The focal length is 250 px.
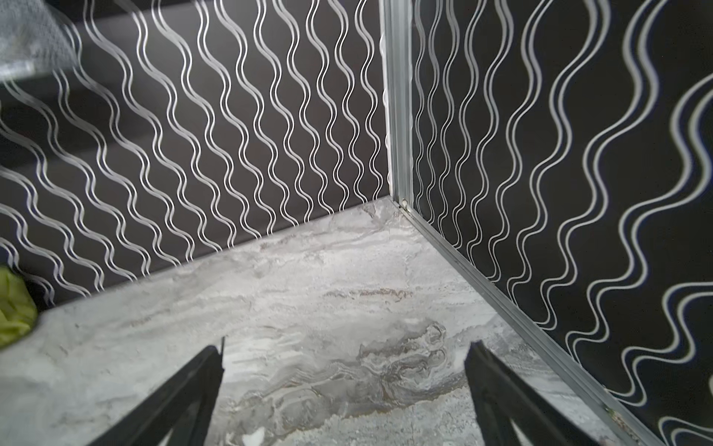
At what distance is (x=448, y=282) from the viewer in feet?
1.123

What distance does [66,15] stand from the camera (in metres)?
0.319

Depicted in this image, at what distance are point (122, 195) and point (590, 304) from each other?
2.159ft

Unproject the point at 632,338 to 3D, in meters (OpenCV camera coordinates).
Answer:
(0.256, 0.100, 0.221)

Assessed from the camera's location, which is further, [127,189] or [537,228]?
[127,189]

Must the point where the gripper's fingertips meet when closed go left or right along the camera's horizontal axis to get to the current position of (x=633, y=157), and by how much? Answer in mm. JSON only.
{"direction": "right", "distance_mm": 215}

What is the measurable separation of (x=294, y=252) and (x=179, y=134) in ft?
0.864

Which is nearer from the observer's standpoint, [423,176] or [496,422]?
[496,422]

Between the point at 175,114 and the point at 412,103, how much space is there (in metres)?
0.405

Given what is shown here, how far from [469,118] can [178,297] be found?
0.504 meters

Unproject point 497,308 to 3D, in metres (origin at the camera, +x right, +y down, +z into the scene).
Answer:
(0.186, 0.104, 0.301)

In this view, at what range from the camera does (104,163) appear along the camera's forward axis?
1.305ft

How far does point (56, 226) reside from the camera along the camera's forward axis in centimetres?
41.5

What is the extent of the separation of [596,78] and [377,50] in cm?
33.3

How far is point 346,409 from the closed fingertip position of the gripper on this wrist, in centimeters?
19.7

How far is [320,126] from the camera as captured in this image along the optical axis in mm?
470

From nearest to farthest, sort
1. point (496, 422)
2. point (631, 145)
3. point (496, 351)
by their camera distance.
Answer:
point (496, 422) < point (631, 145) < point (496, 351)

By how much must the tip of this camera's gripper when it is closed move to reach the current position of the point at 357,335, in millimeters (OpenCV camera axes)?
(17, 85, 210)

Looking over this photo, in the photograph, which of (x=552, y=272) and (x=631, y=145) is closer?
(x=631, y=145)

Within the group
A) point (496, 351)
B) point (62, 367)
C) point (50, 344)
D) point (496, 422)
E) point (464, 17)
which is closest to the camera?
point (496, 422)

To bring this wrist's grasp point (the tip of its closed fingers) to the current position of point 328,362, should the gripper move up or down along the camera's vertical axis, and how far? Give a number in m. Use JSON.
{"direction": "down", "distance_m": 0.105}

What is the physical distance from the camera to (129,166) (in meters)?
0.410

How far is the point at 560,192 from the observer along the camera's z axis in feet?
0.801

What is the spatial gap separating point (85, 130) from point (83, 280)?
268 millimetres

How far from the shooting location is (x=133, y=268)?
48.2 cm

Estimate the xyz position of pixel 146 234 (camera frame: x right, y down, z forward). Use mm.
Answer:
(-365, 31, 463)

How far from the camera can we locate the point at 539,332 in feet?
1.048
